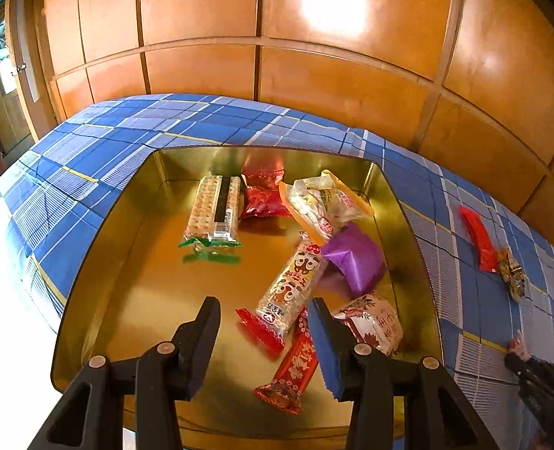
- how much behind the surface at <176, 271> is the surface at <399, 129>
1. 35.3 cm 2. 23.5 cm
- 2.
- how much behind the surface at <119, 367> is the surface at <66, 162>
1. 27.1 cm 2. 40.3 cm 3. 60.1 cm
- 1.
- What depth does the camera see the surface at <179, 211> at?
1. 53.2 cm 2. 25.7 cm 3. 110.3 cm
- 2.
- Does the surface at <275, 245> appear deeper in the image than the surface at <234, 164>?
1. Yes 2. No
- 2.
